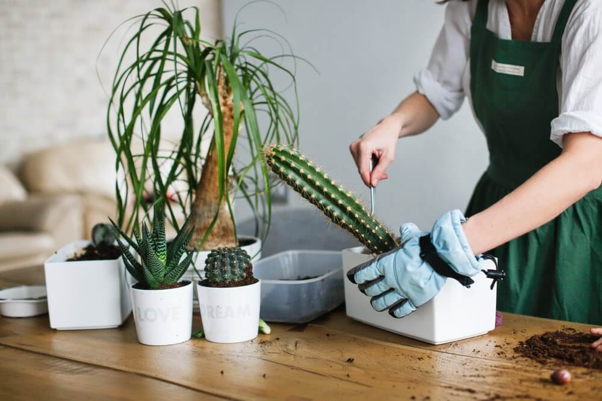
To grasp the light blue gardening glove, what opening width is needed? Answer in a sentence.
Answer: In reality, the light blue gardening glove is 12 cm wide.
